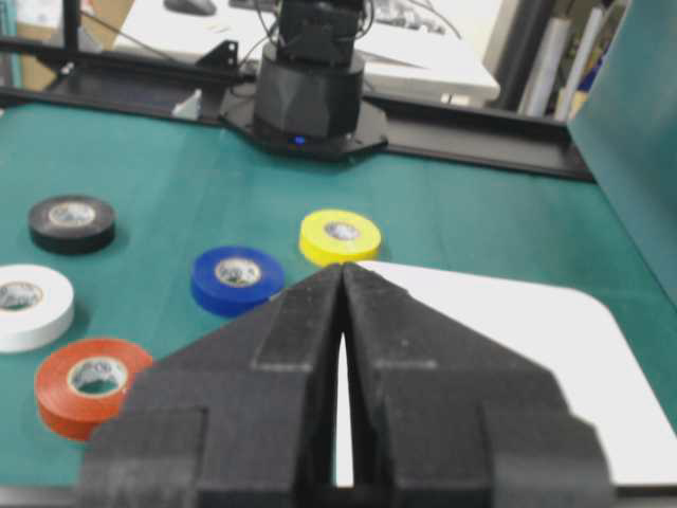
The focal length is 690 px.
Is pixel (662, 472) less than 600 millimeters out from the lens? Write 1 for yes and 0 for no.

1

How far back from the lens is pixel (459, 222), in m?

0.741 meters

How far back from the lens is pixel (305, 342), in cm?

9.5 centimeters

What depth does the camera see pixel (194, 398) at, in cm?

7.6 centimeters

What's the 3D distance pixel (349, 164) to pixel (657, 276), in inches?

14.1 inches

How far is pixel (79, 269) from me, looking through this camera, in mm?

561 millimeters

